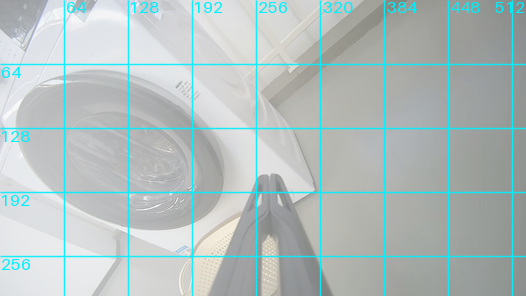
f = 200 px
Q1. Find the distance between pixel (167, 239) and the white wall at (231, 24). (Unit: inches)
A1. 41.0 inches

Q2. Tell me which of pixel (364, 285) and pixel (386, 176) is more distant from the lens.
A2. Pixel (386, 176)

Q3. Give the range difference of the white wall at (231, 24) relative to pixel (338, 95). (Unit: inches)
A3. 6.2 inches

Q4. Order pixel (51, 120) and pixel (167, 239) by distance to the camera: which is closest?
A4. Pixel (51, 120)

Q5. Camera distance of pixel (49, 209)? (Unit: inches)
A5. 55.5 inches

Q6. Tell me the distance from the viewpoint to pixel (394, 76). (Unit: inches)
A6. 28.0 inches

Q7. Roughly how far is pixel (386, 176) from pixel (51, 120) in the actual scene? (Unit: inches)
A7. 30.3 inches

